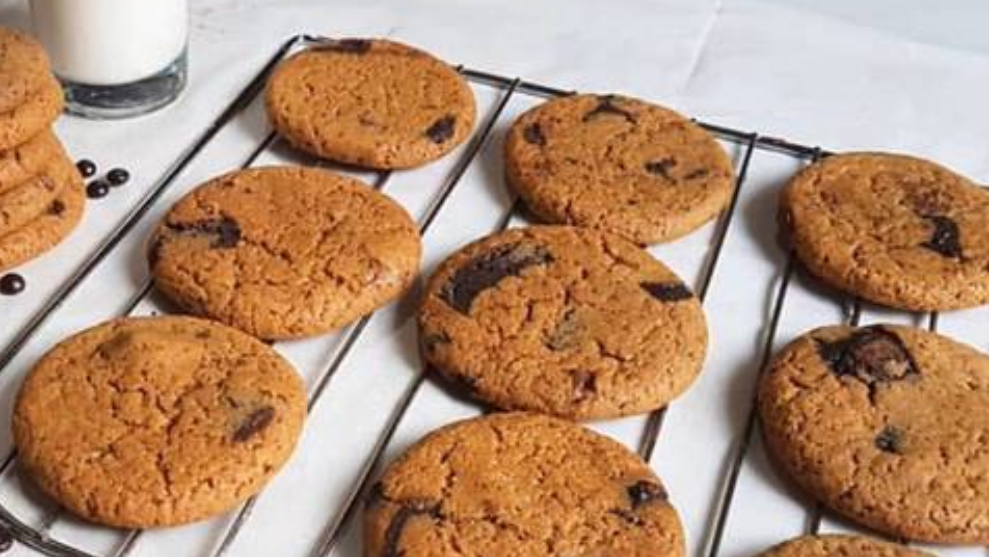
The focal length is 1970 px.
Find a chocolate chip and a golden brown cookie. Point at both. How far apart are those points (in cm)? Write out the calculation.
Chocolate chip: pixel (491, 273), depth ≈ 56.2 cm
Golden brown cookie: pixel (526, 535), depth ≈ 49.3 cm
Gap in the image plane ≈ 6.9 cm
Depth gap = 56.2 − 49.3 = 6.9 cm
Distance = √(gap in the image plane² + depth gap²) = √(6.9² + 6.9²) = 9.8 cm
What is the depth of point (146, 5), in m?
0.626
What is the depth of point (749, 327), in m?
0.570
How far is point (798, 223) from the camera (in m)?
0.587
